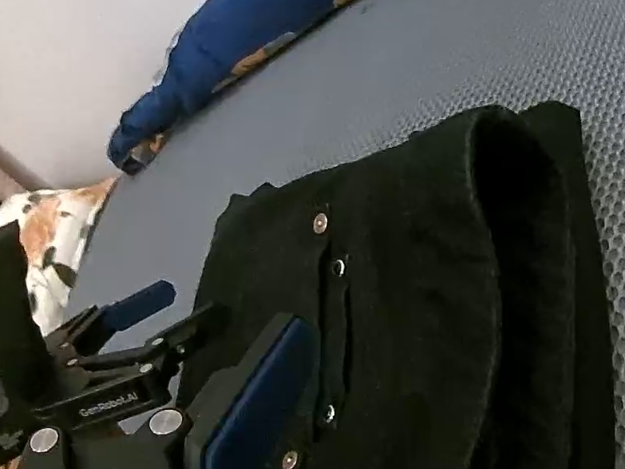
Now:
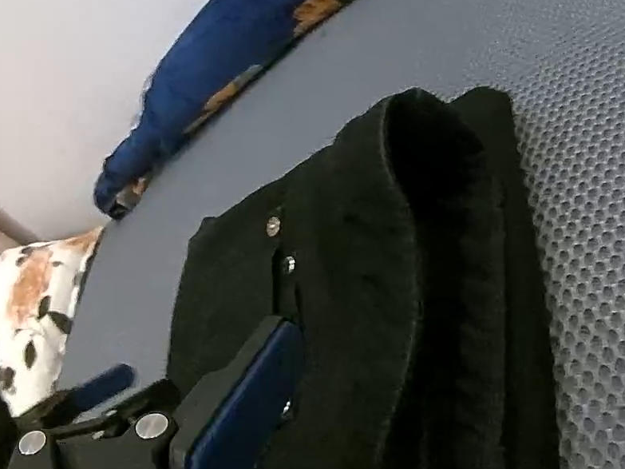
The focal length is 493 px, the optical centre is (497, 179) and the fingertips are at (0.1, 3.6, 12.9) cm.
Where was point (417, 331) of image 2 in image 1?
[495, 368]
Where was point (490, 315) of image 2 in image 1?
[560, 347]
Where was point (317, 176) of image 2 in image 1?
[378, 180]
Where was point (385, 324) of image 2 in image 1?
[455, 350]
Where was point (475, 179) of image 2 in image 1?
[551, 205]
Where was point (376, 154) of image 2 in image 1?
[459, 177]
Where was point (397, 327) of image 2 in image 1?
[473, 358]
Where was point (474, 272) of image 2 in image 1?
[546, 299]
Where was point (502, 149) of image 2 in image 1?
[573, 169]
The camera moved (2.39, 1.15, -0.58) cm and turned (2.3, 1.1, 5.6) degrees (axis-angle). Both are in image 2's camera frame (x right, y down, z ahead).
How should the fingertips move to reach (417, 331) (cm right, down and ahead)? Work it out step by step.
Same point in image 1: (495, 368)
Lens distortion: small
With the camera's turn undone = (495, 368) rotated by (-2.3, -1.1, -5.6) degrees = (505, 391)
Parallax in x = 505 − 417 = 88 px
Pixels from centre = 505 − 497 = 8 px
Depth = (focal length × move right − pixels from centre × move ahead) ÷ parallax = (493 × 2.39 − 8 × (-0.58)) ÷ 88 = (1178.27 − (-4.64)) ÷ 88 = 1182.91 ÷ 88 = 13.4 cm
Right of the camera ≈ -2.3 cm
Down from the camera ≈ 4.3 cm
From the fingertips = (right, down, depth) − fingertips = (-2.3, 4.3, 13.4) − (0.1, 3.6, 12.9) = (-2.4, 0.7, 0.5) cm
Would the fingertips close on that exact spot? maybe
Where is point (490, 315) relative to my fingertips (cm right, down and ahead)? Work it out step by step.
Same point in image 1: (560, 347)
Lens distortion: small
With the camera's turn undone = (560, 347) rotated by (-2.3, -1.1, -5.6) degrees = (568, 362)
Parallax in x = 568 − 490 = 78 px
Pixels from centre = 568 − 497 = 71 px
Depth = (focal length × move right − pixels from centre × move ahead) ÷ parallax = (493 × 2.39 − 71 × (-0.58)) ÷ 78 = (1178.27 − (-41.18)) ÷ 78 = 1219.45 ÷ 78 = 15.6 cm
Right of the camera = (x − centre x) × depth ÷ focal length = (490 − 497) × 15.6 ÷ 493 = -0.2 cm
Down from the camera = (y − centre y) × depth ÷ focal length = (315 − 179) × 15.6 ÷ 493 = 4.3 cm
From the fingertips = (right, down, depth) − fingertips = (-0.2, 4.3, 15.6) − (0.1, 3.6, 12.9) = (-0.3, 0.7, 2.7) cm
Would the fingertips close on that exact spot? no
